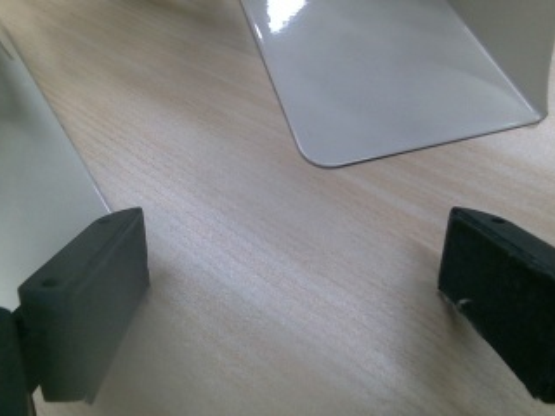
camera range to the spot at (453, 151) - 12.6 cm.
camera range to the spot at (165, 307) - 9.8 cm.
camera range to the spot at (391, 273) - 10.5 cm.
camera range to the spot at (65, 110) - 12.9 cm.
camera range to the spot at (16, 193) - 11.2 cm.
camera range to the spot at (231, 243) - 10.7 cm.
